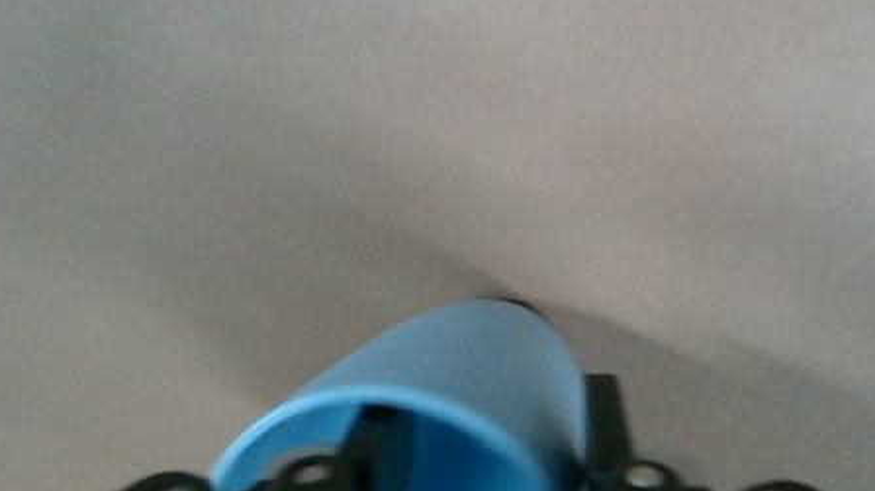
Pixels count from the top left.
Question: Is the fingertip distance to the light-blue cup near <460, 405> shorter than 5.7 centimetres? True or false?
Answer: true

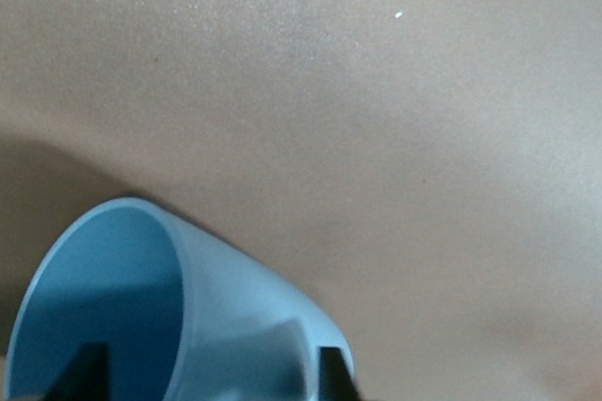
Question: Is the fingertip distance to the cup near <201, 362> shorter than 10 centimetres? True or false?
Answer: true

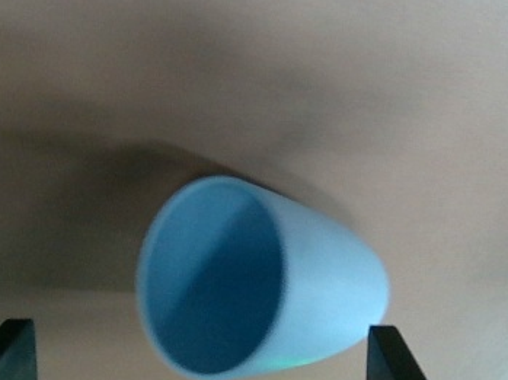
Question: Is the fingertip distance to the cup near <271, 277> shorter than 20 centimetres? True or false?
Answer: true

